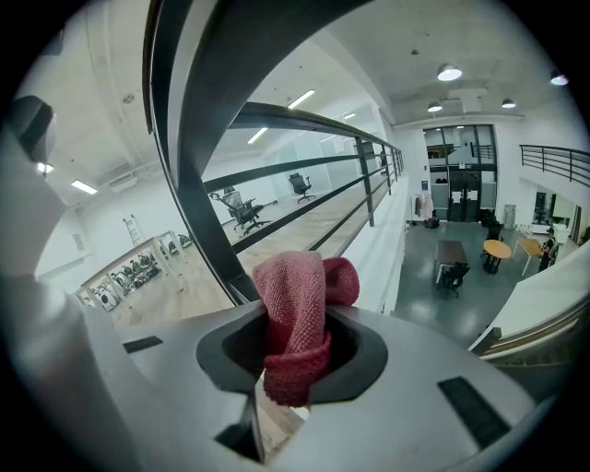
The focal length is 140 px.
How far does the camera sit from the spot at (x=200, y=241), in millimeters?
302 mm

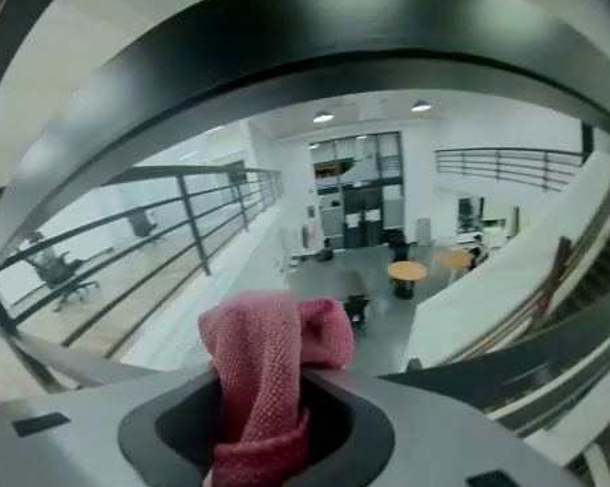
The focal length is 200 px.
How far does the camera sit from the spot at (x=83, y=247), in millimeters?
3734 mm

